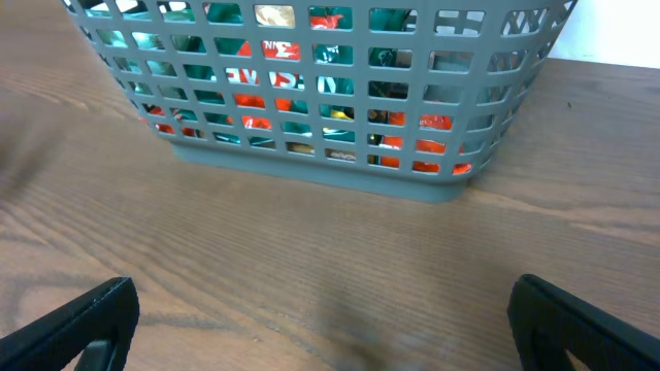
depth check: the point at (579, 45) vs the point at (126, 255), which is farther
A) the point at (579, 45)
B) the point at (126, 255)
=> A)
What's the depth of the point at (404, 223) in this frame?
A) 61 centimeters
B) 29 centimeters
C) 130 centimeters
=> B)
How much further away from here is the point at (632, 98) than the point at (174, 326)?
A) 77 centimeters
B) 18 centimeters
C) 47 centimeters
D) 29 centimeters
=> B)
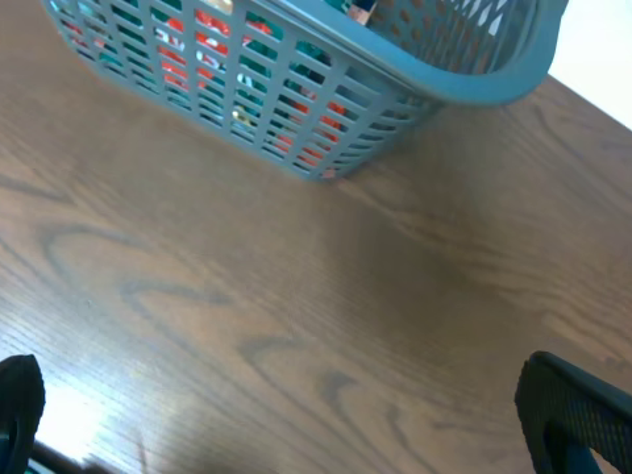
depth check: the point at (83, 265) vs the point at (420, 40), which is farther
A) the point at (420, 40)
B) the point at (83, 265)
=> A)
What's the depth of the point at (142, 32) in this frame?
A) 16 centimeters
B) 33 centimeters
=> B)
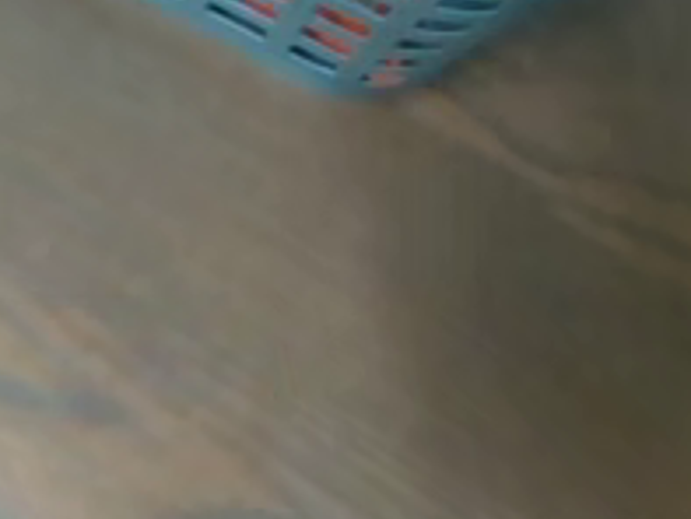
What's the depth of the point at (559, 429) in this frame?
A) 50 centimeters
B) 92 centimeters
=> A)
